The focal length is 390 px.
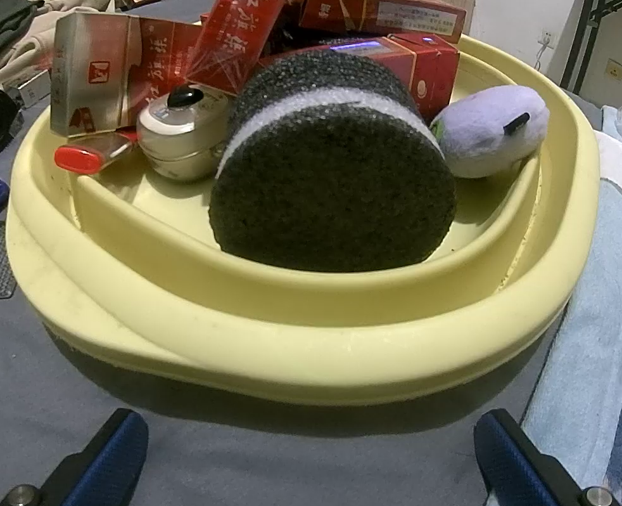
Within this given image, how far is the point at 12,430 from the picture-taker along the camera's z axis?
0.290 feet

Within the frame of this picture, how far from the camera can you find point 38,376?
0.102 meters

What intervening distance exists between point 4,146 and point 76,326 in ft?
0.715

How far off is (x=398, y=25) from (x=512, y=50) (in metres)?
1.833

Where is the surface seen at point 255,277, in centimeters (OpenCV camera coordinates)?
(-1.3, 0.6, 9.3)

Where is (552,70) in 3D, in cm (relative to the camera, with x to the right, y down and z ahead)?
(109.5, -87.7, 140.2)

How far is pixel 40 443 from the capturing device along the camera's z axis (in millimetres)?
88

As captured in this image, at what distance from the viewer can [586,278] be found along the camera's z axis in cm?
12.8

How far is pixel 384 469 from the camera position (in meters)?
0.092

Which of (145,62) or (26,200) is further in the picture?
(145,62)

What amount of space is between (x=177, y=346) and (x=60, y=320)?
0.114 feet

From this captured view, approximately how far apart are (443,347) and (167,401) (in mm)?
77

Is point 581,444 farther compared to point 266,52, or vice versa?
point 266,52

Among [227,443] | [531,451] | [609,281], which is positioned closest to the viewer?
[531,451]

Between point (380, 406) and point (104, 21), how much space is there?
0.168 metres

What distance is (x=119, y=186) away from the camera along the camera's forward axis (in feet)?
0.515

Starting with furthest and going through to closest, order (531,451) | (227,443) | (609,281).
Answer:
(609,281) > (227,443) > (531,451)

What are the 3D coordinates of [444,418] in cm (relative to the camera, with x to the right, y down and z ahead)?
(4.0, 4.7, 10.2)

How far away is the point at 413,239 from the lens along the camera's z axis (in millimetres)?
103

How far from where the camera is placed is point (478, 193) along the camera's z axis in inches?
6.05

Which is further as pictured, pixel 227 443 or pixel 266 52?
pixel 266 52

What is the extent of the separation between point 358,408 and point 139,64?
156mm

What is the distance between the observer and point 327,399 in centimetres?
8.2
